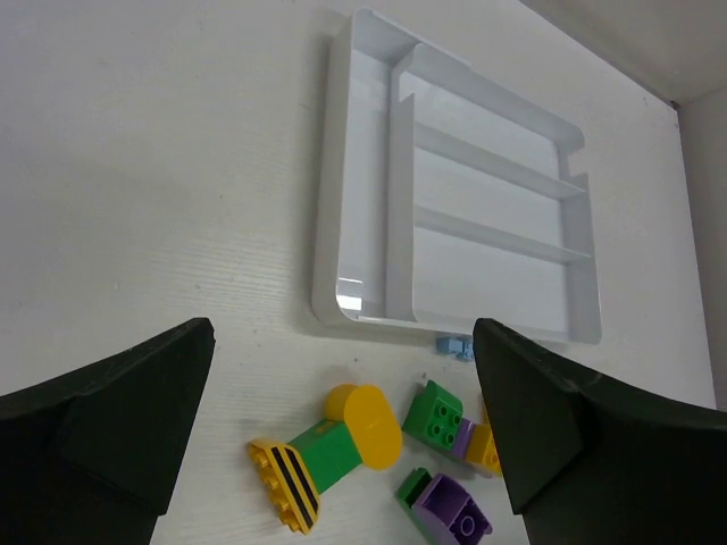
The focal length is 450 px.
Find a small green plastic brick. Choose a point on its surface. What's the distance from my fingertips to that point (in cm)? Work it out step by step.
Where the fingertips would meet: at (348, 327), depth ≈ 14.9 cm
Small green plastic brick: at (433, 420), depth ≈ 35.2 cm
Ahead = object depth - fingertip depth = 35.2 - 14.9 = 20.3 cm
Right of the fingertips ≈ 6.0 cm
Down from the fingertips ≈ 9.7 cm
Straight-line distance = √(ahead² + right² + down²) = √(20.3² + 6.0² + 9.7²) = 23.3 cm
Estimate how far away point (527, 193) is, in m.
0.508
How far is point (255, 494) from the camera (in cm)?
29.9
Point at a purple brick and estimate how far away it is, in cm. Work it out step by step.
Position in the image: (466, 430)
Edge pixels: (456, 457), (469, 421)
Size in the image = √((469 - 456)² + (457 - 421)²) = 38 px
True size ≈ 3.0 cm
Depth = focal length · true size / size in the image = 450 · 3.0 / 38 = 35.5 cm
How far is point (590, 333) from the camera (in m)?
0.488
